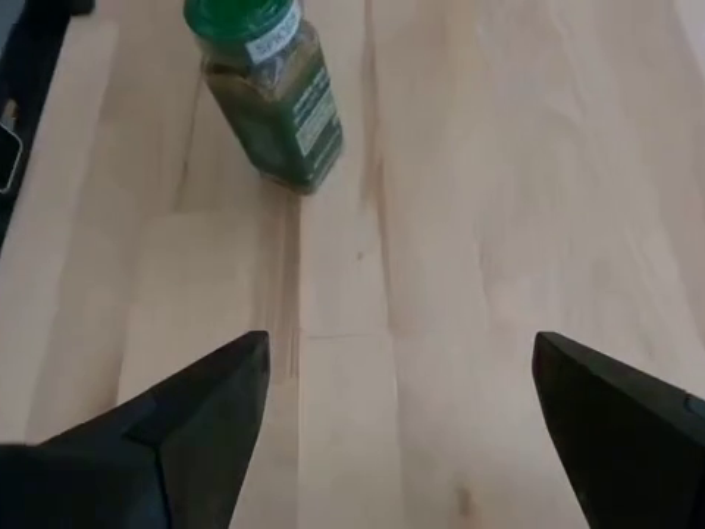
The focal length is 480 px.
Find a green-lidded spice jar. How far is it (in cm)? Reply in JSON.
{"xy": [263, 59], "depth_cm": 18.8}
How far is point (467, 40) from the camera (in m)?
0.303
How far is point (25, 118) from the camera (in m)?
0.325
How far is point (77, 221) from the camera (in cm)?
28.6
